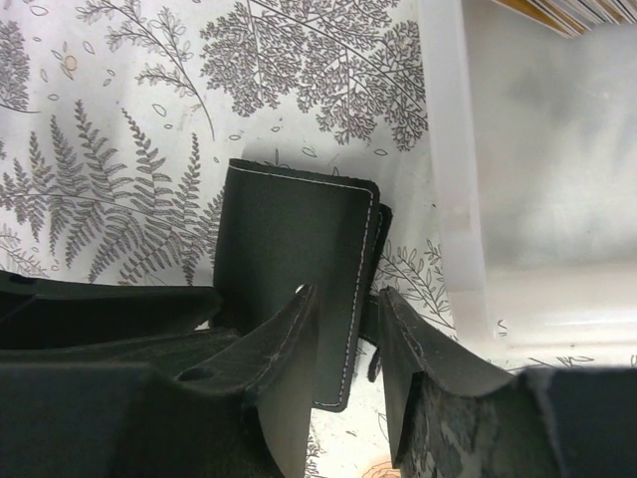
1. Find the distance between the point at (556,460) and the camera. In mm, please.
28
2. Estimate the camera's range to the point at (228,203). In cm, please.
19.4
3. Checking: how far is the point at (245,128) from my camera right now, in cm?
20.4
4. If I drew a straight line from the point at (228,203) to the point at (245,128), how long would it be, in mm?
38
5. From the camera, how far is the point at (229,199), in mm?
193
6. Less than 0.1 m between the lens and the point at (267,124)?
no
